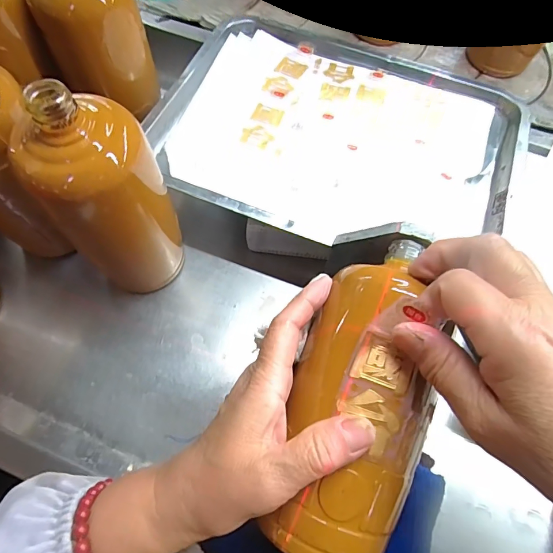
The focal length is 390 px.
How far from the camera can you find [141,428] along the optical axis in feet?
1.039

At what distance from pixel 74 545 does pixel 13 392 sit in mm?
177

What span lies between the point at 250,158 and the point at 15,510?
1.016 feet

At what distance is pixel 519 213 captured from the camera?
43.8cm

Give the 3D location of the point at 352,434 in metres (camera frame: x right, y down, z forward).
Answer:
(0.037, 0.077, 0.189)

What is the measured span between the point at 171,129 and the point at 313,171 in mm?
141

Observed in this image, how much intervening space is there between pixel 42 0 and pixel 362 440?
39.7 centimetres

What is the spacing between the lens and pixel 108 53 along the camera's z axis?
358mm

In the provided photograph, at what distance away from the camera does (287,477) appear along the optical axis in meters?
0.181

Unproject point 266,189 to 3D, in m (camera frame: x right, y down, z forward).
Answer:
(-0.009, -0.080, 0.356)

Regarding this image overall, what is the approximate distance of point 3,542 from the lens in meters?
0.195

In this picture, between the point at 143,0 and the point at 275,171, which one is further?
the point at 143,0

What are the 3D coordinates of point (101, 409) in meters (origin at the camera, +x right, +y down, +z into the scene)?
(-0.145, 0.111, 0.323)

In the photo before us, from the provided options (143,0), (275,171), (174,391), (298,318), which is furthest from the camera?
(143,0)

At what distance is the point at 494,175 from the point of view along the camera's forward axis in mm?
376

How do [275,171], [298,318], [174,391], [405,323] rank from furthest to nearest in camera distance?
[275,171]
[174,391]
[298,318]
[405,323]

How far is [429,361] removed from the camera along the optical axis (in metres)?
0.185

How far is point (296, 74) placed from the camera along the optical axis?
1.409 ft

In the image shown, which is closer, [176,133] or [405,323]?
[405,323]

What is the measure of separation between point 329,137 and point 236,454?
0.311 metres

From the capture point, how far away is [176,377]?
33.5 cm

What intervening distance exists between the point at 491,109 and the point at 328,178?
0.679 ft

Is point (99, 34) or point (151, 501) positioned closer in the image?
point (151, 501)
